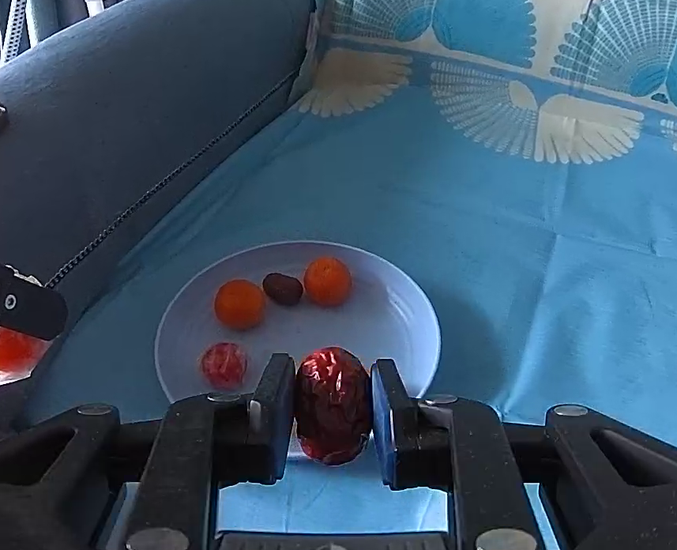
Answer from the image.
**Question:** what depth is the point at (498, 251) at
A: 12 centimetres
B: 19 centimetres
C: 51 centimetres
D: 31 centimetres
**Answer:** C

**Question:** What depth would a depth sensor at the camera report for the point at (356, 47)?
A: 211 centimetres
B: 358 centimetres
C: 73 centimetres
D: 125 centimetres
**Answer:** C

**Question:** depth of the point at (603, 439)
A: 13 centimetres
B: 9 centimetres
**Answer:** B

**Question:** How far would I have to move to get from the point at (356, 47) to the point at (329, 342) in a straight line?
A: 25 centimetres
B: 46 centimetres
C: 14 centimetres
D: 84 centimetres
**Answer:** B

